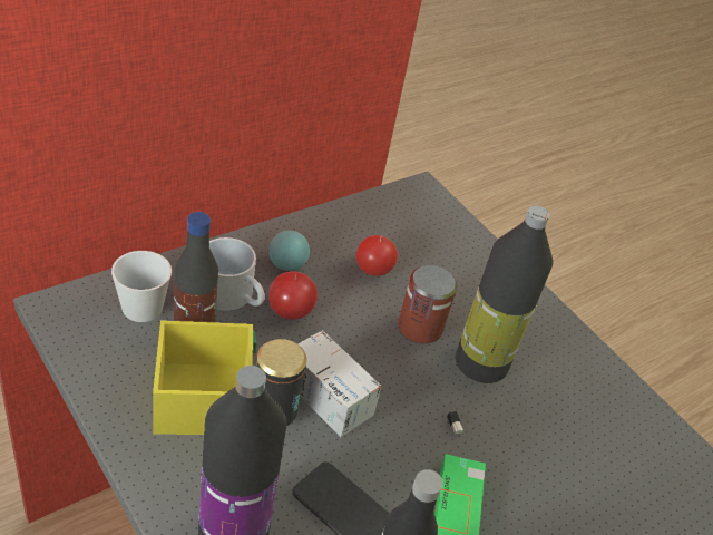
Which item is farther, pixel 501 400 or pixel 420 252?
pixel 420 252

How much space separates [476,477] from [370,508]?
0.504 ft

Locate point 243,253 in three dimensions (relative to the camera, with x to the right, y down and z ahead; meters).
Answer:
(-0.179, -0.022, 1.420)

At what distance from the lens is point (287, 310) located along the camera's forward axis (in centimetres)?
136.5

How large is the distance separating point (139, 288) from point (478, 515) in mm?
615

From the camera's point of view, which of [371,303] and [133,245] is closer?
[371,303]

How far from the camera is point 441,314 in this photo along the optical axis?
4.484 feet

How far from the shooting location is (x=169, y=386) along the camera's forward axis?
127.7 centimetres

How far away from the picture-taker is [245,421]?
0.93 m

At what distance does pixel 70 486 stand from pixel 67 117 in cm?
96.7

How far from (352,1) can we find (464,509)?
2.847 feet

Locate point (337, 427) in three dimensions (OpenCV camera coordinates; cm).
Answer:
(-2.7, 22.5, 125.5)

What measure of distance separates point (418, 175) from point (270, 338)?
522 mm

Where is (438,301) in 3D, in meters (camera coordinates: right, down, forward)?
(0.124, 0.051, 1.340)

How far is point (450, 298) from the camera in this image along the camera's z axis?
53.10 inches

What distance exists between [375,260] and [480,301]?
0.24m

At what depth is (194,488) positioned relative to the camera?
1168 mm

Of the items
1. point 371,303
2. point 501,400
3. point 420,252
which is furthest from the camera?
point 420,252

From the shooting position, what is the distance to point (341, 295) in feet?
4.79

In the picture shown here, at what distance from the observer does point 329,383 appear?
123.6 cm

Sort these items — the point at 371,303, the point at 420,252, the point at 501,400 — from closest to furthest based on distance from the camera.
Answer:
the point at 501,400
the point at 371,303
the point at 420,252

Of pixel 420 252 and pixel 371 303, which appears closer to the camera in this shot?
pixel 371 303

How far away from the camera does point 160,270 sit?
136.1 centimetres
